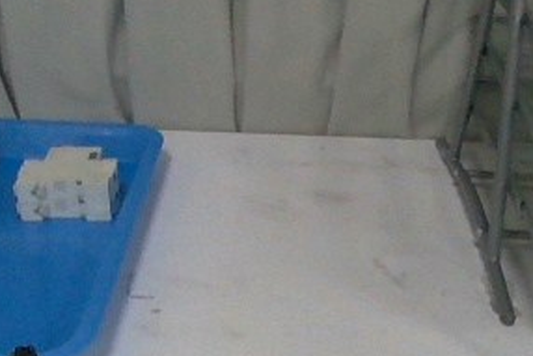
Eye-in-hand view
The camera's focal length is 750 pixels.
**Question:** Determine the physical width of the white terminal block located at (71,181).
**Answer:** 8.0 cm

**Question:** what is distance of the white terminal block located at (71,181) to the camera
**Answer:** 59.2 cm

